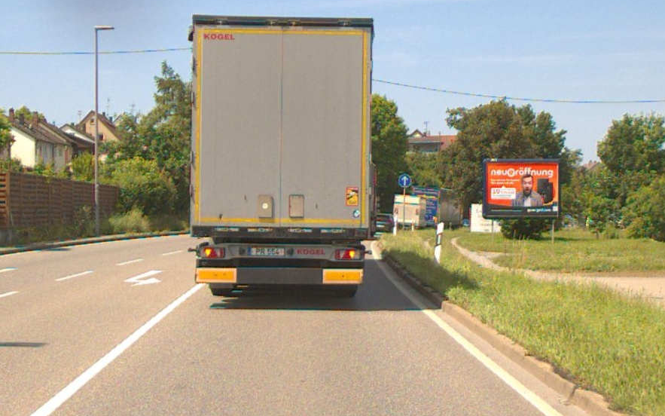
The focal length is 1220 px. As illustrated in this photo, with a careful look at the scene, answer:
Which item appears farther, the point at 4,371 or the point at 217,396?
the point at 4,371

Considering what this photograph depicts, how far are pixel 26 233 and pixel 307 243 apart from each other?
2077cm

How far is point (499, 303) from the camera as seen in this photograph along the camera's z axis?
52.6 ft

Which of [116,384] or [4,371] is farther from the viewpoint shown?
[4,371]

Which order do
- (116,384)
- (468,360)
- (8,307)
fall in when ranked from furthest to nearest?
1. (8,307)
2. (468,360)
3. (116,384)

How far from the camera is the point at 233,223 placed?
16.9 m

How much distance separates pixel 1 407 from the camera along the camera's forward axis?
29.4ft

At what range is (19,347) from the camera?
12.6 m

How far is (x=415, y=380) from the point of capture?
34.6ft

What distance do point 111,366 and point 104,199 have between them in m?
42.4

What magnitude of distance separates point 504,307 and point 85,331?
5240 mm

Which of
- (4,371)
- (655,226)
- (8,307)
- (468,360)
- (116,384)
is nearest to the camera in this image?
(116,384)

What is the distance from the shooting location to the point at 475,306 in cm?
1556

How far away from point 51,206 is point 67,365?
1282 inches

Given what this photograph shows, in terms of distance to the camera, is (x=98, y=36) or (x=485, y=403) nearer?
(x=485, y=403)

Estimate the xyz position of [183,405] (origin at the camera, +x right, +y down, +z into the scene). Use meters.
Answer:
(-1.13, 1.42, 9.16)

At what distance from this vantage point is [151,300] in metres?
18.9

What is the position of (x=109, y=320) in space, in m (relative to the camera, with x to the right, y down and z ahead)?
(-2.87, 1.38, 15.62)

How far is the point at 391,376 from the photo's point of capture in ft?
36.2

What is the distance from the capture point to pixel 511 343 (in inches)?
491

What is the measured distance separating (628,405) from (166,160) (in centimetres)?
5809

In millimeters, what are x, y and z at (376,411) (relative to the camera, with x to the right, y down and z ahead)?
(321, 1434, 8982)

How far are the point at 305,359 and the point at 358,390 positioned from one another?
6.16ft
